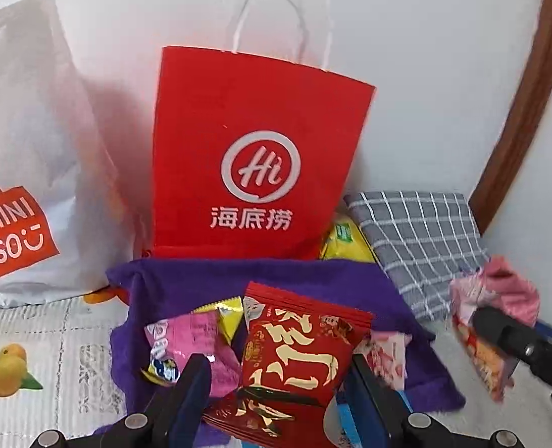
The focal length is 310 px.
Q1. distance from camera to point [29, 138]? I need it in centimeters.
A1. 18.5

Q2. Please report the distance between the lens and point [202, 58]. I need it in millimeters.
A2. 245

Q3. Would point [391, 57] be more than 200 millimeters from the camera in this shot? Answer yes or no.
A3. Yes

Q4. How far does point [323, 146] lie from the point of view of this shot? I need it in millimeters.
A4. 333

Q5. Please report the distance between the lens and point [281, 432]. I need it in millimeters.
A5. 91

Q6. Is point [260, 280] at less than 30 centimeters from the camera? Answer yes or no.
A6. No

